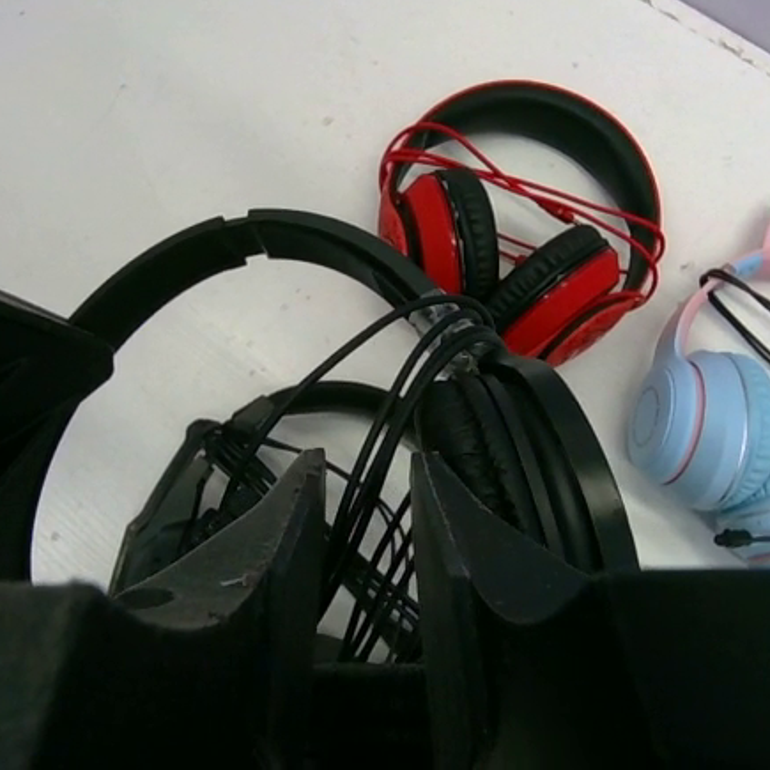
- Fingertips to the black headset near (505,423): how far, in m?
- It measures 0.032 m.
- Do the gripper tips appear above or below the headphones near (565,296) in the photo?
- In the photo, the gripper tips are below the headphones near (565,296).
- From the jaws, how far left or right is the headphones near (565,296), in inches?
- From here, 3.9 in right.
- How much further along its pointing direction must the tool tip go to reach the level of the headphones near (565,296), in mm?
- Estimated 171 mm.
